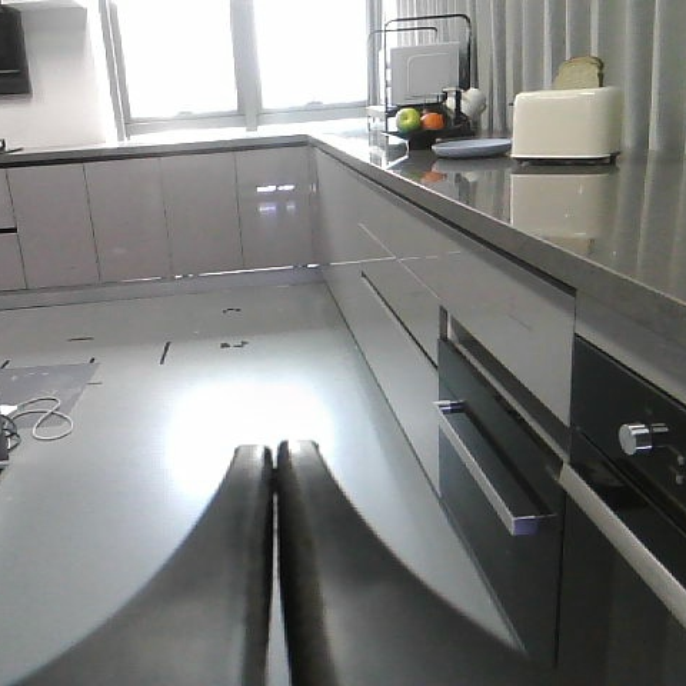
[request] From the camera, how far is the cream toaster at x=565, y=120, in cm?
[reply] Approx. 152.2 centimetres.
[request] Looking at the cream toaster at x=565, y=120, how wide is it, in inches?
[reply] Approx. 5.6 inches.
